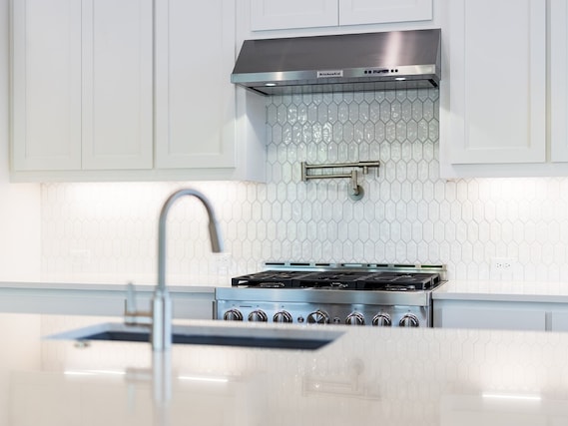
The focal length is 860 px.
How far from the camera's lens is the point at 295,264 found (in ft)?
14.7

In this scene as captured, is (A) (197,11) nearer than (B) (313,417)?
No

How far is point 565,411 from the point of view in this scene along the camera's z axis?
4.66 feet

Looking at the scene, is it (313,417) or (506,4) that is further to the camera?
(506,4)

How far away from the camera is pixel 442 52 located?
12.9 feet

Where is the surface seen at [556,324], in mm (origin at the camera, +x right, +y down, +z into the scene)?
(1130, 464, 3601)

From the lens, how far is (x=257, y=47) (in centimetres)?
413

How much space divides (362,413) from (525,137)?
2.69m

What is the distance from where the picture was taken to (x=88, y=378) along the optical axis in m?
1.69

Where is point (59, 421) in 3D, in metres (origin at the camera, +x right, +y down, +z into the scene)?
(-0.36, 0.33, 1.37)

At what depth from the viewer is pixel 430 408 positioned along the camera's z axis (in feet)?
4.69

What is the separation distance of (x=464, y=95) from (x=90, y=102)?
6.17 ft

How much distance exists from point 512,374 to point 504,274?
254 cm

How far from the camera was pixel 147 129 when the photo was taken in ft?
14.1

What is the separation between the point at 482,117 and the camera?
3871 mm

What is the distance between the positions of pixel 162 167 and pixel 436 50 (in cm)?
145

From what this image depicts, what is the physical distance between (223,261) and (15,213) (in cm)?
117

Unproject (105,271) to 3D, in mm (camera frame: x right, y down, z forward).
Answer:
(-989, 326, 4771)

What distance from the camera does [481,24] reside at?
153 inches

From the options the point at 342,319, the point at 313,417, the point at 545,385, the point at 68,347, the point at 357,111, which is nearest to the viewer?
the point at 313,417

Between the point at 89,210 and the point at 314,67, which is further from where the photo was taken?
the point at 89,210

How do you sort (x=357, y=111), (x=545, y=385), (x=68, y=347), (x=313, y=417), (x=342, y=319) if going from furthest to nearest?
(x=357, y=111), (x=342, y=319), (x=68, y=347), (x=545, y=385), (x=313, y=417)

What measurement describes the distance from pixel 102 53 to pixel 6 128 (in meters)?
0.67
